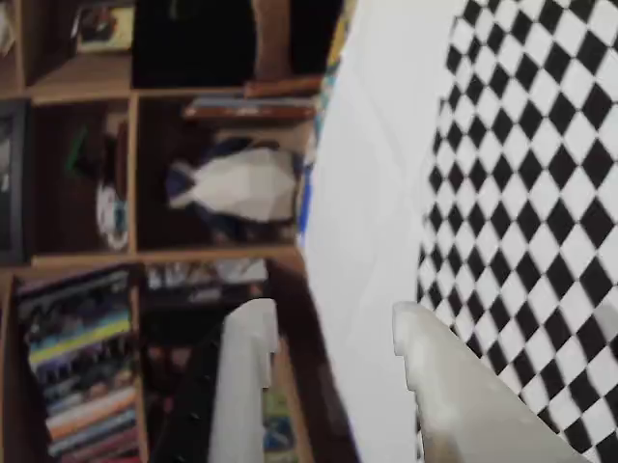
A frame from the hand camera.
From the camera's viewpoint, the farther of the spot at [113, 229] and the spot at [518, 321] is the spot at [113, 229].
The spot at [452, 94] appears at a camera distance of 37.1 cm.
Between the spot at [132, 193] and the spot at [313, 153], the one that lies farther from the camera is the spot at [132, 193].
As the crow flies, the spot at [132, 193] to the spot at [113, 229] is 25.4 cm.
